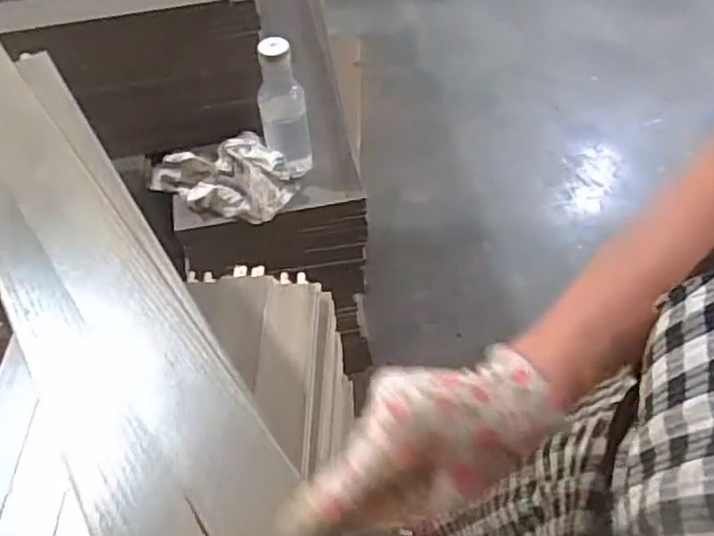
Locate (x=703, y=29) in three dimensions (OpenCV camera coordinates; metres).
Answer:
(1.001, -0.689, 2.032)

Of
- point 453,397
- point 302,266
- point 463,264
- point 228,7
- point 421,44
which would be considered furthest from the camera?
point 421,44

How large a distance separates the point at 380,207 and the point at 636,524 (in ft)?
4.65

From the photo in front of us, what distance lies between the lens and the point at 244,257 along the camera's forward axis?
1004mm

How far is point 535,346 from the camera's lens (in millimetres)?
386

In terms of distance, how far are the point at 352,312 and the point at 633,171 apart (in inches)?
34.69

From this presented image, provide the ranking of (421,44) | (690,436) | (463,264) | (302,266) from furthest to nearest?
(421,44) > (463,264) > (302,266) > (690,436)

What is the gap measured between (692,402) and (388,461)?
0.460 ft

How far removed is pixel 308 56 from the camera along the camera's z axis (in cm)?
125.7

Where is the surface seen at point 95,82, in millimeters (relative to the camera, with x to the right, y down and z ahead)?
(-354, -251, 953)

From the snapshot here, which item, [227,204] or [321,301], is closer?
[321,301]

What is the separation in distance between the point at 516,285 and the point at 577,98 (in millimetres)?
637

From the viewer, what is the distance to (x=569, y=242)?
160.6cm

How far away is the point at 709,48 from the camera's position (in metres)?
1.96

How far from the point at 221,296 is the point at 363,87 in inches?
47.72

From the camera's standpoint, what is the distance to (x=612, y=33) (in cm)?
205.5

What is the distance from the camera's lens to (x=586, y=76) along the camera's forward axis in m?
1.95

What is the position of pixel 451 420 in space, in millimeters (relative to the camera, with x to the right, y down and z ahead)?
(47, 75, 348)

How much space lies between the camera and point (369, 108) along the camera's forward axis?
187.4cm

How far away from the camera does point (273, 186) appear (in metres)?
0.96

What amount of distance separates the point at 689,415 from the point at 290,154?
2.597 feet

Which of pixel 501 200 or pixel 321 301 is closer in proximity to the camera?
pixel 321 301

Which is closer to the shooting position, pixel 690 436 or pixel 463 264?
pixel 690 436
